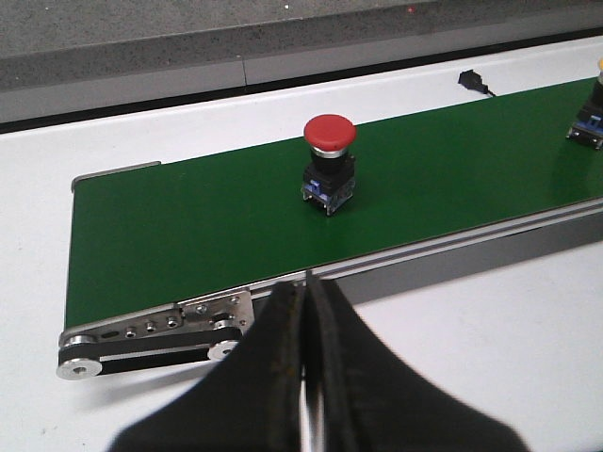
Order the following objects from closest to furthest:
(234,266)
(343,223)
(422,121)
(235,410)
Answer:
(235,410) → (234,266) → (343,223) → (422,121)

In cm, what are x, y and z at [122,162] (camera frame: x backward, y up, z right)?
(-53.6, 5.1, -20.6)

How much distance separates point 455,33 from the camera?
64.5 cm

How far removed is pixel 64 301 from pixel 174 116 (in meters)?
0.273

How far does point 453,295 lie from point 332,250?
0.131 m

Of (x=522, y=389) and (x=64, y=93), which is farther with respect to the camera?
(x=64, y=93)

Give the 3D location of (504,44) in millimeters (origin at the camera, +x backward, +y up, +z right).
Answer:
(-688, 238, 296)

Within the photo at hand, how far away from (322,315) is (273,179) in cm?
32.9

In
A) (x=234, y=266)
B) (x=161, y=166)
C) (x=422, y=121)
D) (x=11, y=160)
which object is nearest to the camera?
(x=234, y=266)

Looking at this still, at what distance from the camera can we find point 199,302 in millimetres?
335

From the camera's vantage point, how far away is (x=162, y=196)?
0.404m

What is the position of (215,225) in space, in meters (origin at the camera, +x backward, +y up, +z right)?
(-0.381, -0.015, -0.072)

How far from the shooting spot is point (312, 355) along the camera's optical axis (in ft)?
0.330

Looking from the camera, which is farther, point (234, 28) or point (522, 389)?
point (234, 28)

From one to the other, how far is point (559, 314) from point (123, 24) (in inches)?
21.69

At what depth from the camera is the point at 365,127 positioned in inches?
18.20

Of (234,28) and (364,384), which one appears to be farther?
(234,28)

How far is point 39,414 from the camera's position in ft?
1.146

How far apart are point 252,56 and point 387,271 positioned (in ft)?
1.127

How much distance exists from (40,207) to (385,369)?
506 millimetres

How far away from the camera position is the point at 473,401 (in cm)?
35.4

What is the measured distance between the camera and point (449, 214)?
38.3 cm

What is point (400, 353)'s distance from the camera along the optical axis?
0.381 meters
